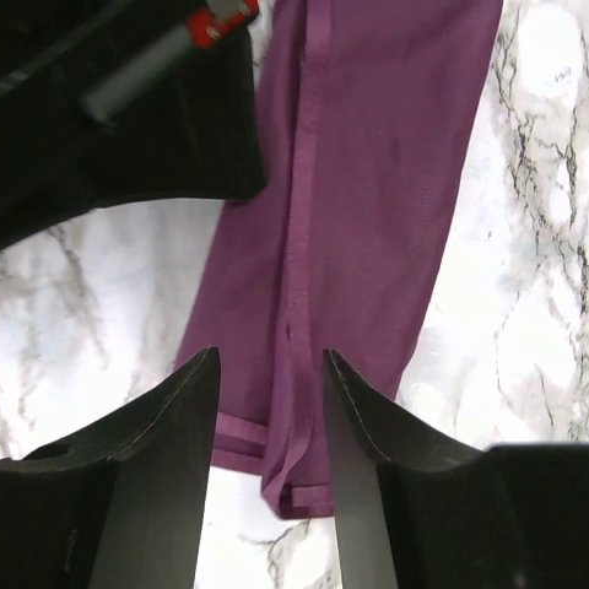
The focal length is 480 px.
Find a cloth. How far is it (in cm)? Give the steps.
Location: (323, 264)
Endpoints: (223, 212), (437, 271)
Size in pixels = sqrt((437 - 223)^2 + (271 - 212)^2) = 222 px
Real size: about 9.5 cm
Distance from the camera = focal length * real size / size in pixels = 480 * 9.5 / 222 = 20.5 cm
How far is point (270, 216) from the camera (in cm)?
19.7
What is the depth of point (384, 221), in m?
0.20
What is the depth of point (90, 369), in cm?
22.7
